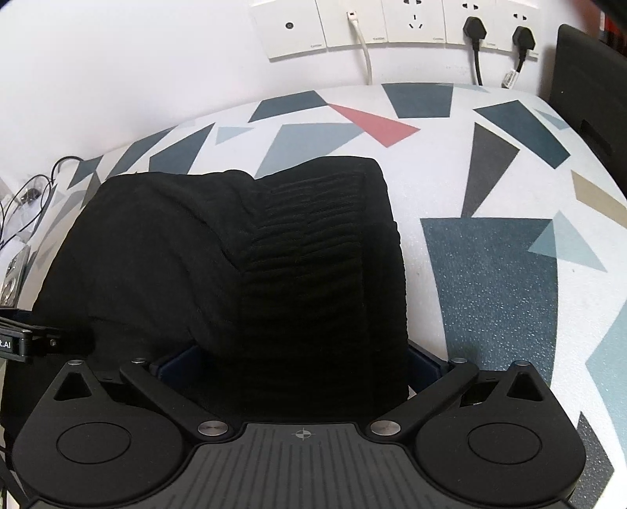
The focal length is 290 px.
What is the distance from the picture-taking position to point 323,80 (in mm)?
351

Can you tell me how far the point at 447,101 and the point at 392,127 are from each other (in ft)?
0.330

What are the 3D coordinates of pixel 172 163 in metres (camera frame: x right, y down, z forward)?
(-0.163, -0.137, 0.329)

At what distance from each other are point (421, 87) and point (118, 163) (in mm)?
477

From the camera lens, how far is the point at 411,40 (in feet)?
0.889

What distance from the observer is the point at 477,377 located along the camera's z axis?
0.076 m

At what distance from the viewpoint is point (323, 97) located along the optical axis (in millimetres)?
334

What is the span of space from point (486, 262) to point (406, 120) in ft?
0.604

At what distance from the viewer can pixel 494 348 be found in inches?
5.22

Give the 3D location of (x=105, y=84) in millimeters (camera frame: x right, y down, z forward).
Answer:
(-370, -355, 373)

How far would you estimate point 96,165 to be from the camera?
16.84 inches

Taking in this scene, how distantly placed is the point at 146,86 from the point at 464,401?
58.6 centimetres

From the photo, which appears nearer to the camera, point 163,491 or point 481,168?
point 163,491

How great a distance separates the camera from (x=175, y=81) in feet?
1.269

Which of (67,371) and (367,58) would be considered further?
(367,58)

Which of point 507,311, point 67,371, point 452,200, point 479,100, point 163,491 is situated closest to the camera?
point 163,491

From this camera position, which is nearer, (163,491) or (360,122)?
(163,491)

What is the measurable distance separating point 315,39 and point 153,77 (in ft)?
0.941

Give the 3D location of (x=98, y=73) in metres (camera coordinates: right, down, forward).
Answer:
(-0.375, -0.370, 0.348)

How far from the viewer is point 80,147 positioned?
0.500m

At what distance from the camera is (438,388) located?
7.0 cm

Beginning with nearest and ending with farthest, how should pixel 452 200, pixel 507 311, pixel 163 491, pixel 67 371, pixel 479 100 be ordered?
1. pixel 163 491
2. pixel 67 371
3. pixel 507 311
4. pixel 452 200
5. pixel 479 100

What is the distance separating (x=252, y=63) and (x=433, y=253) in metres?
0.383
